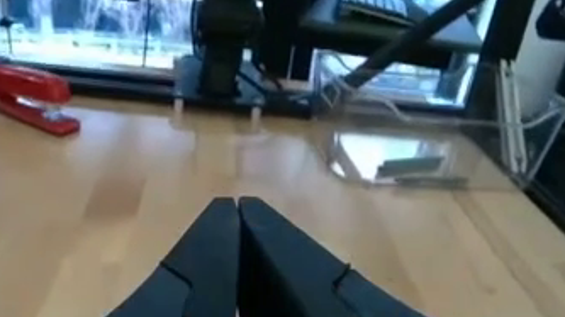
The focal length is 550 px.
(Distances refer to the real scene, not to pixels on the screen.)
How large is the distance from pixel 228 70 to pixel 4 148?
320 millimetres

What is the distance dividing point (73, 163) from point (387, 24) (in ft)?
2.520

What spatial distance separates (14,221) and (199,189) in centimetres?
18.5

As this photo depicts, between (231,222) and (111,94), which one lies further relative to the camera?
(111,94)

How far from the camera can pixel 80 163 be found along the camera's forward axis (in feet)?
1.850

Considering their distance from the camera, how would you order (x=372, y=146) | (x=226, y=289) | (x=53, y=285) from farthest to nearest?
(x=372, y=146) → (x=53, y=285) → (x=226, y=289)

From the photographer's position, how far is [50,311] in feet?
1.200

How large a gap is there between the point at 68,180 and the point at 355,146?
354 mm

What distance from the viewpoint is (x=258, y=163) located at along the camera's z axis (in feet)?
2.092

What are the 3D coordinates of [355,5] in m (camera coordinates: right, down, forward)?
(0.144, -0.313, 1.150)

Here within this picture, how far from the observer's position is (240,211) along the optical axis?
0.098 m

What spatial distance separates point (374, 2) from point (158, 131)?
680mm

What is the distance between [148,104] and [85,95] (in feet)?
0.298

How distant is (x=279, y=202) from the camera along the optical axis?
56.2cm

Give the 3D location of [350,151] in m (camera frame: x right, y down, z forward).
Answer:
(0.079, -0.009, 0.697)

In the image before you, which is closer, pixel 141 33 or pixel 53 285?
pixel 53 285

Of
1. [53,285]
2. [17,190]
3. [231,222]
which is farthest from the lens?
[17,190]

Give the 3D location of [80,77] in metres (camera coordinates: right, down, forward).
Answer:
(-0.300, -0.121, 0.776)

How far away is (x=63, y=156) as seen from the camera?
569 mm

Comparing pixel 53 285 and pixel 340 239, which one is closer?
pixel 53 285

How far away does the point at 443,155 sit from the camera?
728mm

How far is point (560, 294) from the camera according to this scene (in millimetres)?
509

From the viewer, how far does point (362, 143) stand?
72.4cm
